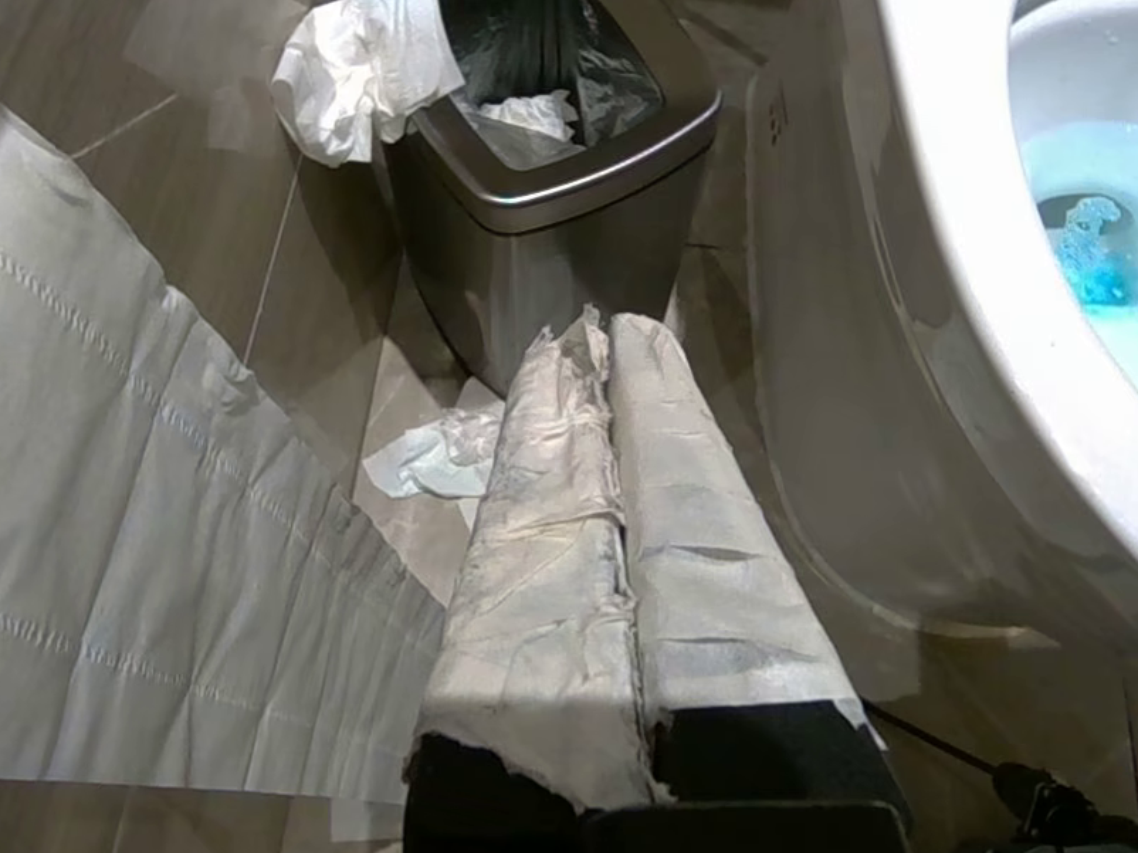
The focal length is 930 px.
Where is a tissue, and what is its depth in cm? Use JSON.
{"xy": [368, 67], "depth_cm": 53.7}
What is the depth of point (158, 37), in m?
0.37
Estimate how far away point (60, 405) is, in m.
0.16
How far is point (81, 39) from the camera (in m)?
0.32
